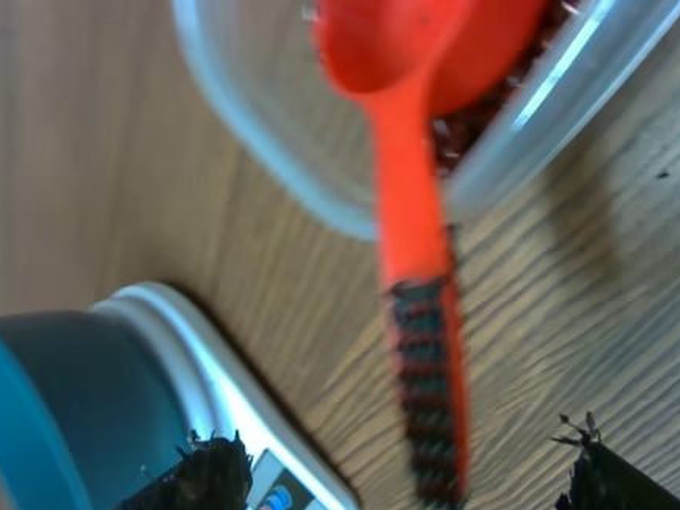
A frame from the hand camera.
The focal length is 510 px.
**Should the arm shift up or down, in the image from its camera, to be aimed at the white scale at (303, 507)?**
Shift down, then it points at the white scale.

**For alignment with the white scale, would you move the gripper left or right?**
Pretty sure it's left.

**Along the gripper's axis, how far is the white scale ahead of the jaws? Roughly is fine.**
Estimated 14 cm.

